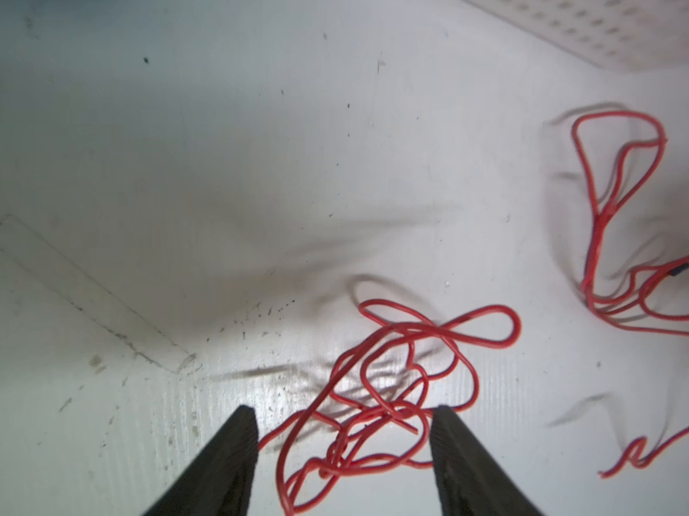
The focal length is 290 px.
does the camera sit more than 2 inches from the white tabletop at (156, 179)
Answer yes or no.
yes
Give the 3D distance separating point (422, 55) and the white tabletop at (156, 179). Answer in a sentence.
I get 5.4 inches.
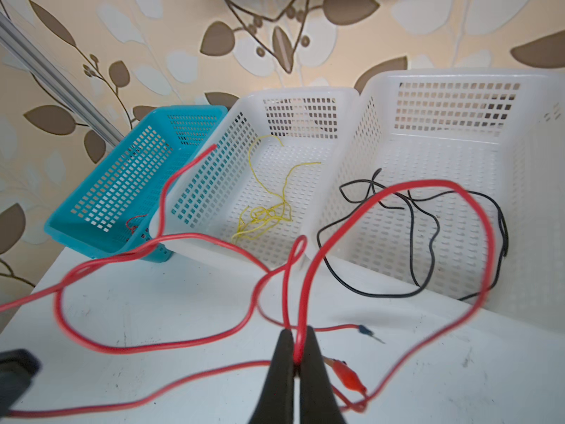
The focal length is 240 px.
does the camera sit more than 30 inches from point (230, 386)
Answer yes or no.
no
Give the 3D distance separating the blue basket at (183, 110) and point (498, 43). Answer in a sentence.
I get 24.0 inches.
